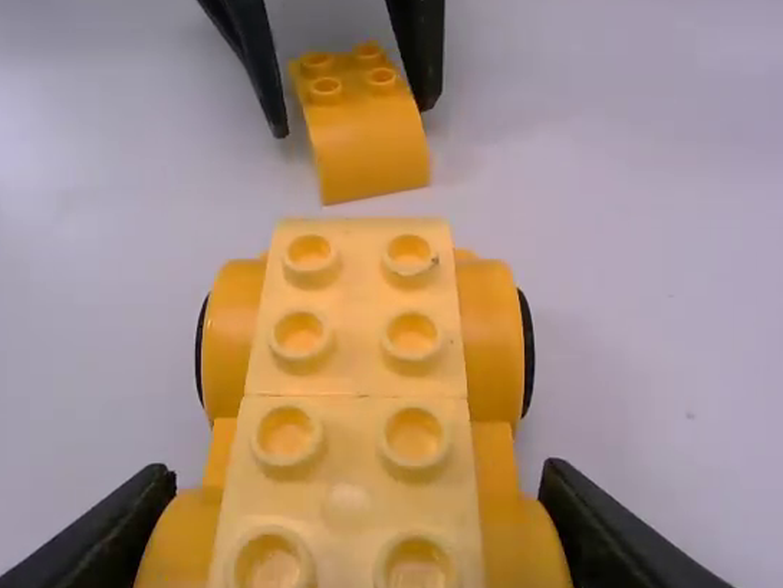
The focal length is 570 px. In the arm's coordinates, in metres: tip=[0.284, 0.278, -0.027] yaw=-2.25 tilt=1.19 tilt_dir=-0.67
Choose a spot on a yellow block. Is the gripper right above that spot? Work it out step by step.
Yellow block: pixel (367, 134)
Going straight down, the gripper lands at: (357, 495)
Gap right in the image: about 0.003 m
Gap up in the image: about 0.099 m
Image right, in the arm's axes = (cos(yaw), sin(yaw)) = (cos(-2.25), sin(-2.25)) = (-0.628, -0.778)
Image up, in the arm's axes = (-sin(yaw), cos(yaw)) = (0.778, -0.628)
Move = gap right * image right + gap up * image up = 0.003 * (-0.628, -0.778) + 0.099 * (0.778, -0.628) = (0.075, -0.065) m
Target = tip + move = (0.284, 0.278) + (0.075, -0.065) = (0.359, 0.213) m
Length of the move = sqrt(0.075^2 + (-0.065)^2) = 0.099 m
Lined up (within 0.02 m)? 0.099 >= 0.02, so no
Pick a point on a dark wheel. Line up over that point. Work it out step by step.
Dark wheel: pixel (522, 302)
Going straight down, the gripper lands at: (357, 495)
Gap right in the image: about 0.031 m
Gap up in the image: about 0.029 m
Image right, in the arm's axes = (cos(yaw), sin(yaw)) = (cos(-2.25), sin(-2.25)) = (-0.628, -0.778)
Image up, in the arm's axes = (-sin(yaw), cos(yaw)) = (0.778, -0.628)
Move = gap right * image right + gap up * image up = 0.031 * (-0.628, -0.778) + 0.029 * (0.778, -0.628) = (0.003, -0.042) m
Target = tip + move = (0.284, 0.278) + (0.003, -0.042) = (0.287, 0.236) m
Length of the move = sqrt(0.003^2 + (-0.042)^2) = 0.042 m
Lined up to begin with (within 0.02 m)? 0.042 >= 0.02, so no
